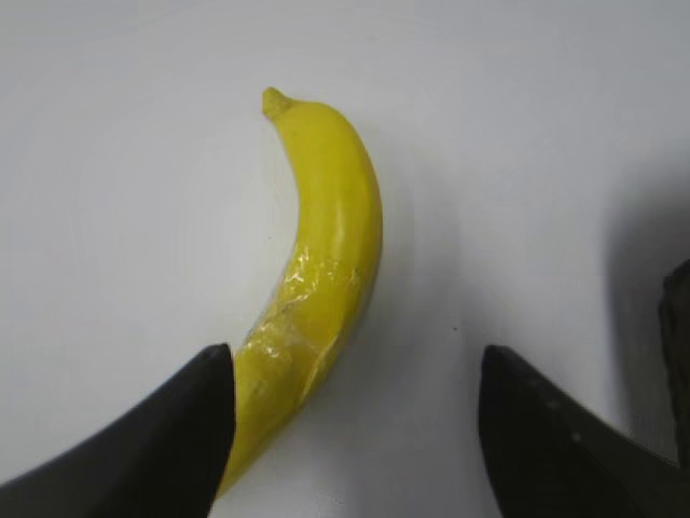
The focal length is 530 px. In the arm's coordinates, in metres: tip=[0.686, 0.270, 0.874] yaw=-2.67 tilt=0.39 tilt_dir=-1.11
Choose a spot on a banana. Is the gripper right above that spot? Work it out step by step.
Banana: at (317, 269)
Where the gripper would land: (353, 325)
Offset right in the image ≈ -0.014 m
Offset up in the image ≈ 0.026 m
Image right, in the arm's axes = (cos(yaw), sin(yaw)) = (cos(-2.67), sin(-2.67)) = (-0.891, -0.454)
Image up, in the arm's axes = (-sin(yaw), cos(yaw)) = (0.454, -0.891)
Move = offset right · image right + offset up · image up = -0.014 · (-0.891, -0.454) + 0.026 · (0.454, -0.891) = (0.024, -0.017) m
New position = tip + move = (0.686, 0.270) + (0.024, -0.017) = (0.710, 0.253) m
Length of the move = √(0.024² + (-0.017)²) = 0.029 m
Lined up (within 0.02 m)? 0.029 ≥ 0.02, so no
